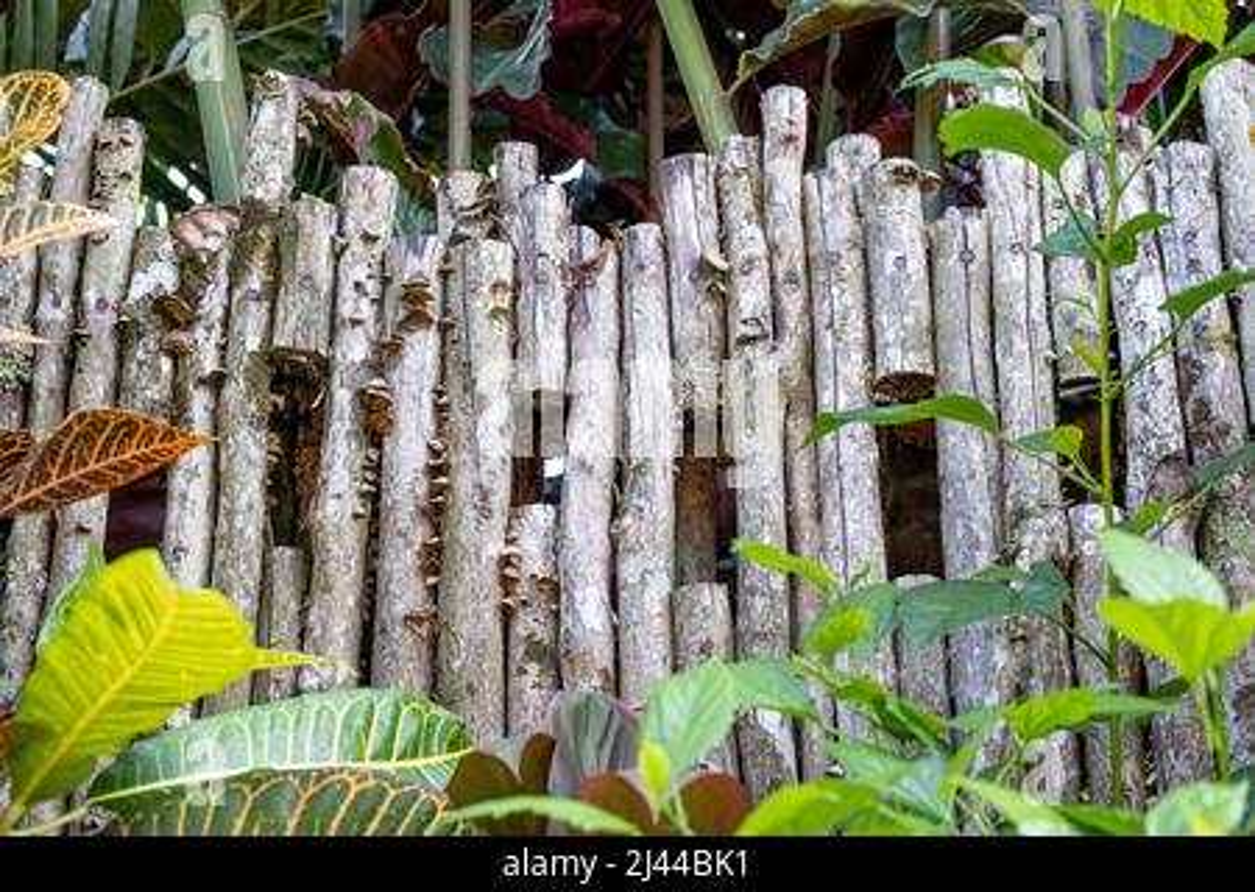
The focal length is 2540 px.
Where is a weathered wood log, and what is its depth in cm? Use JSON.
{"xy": [1022, 422], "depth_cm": 286.1}
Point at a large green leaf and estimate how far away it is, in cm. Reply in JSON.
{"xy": [294, 742], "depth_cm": 198.4}
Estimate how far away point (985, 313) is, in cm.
293.6
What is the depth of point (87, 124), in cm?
310.3
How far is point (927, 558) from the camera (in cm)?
309.0
